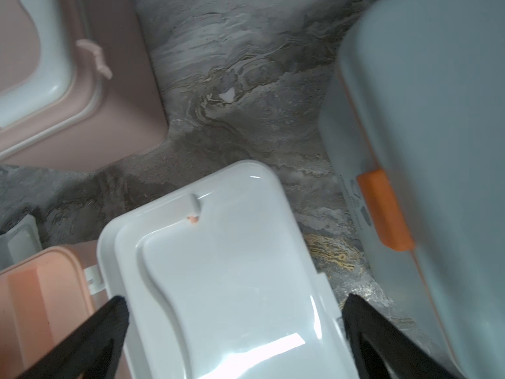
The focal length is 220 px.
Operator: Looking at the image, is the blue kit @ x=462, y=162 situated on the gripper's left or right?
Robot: right
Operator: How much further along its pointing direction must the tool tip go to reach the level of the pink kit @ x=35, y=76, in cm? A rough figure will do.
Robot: 11
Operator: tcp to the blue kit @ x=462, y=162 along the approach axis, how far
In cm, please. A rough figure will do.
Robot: 4
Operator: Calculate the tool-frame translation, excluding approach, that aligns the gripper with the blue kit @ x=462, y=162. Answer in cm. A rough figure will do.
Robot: 11 right and 5 up
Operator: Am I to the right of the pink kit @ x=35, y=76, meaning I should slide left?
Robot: Yes
